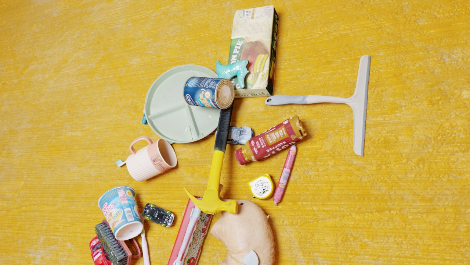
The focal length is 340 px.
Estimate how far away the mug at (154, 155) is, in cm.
89.0
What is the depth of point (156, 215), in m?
0.851
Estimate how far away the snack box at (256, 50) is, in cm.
89.1
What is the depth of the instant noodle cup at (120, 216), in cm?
85.9
